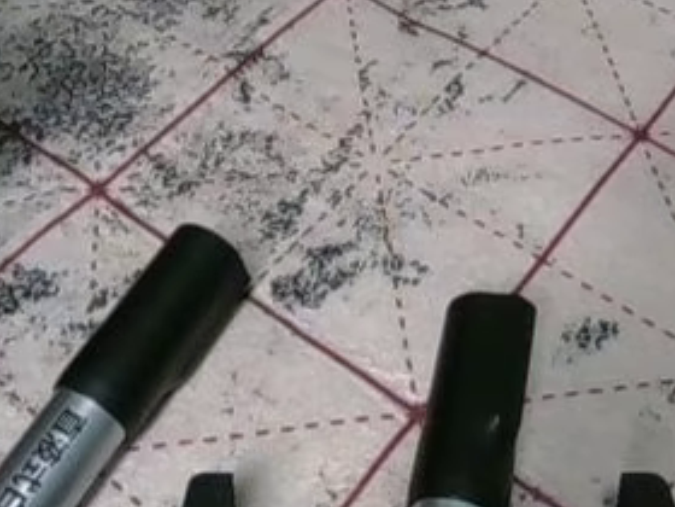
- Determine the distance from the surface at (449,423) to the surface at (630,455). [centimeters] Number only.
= 4.1
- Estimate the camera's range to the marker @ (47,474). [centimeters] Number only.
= 18.2
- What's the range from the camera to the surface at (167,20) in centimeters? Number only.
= 27.9
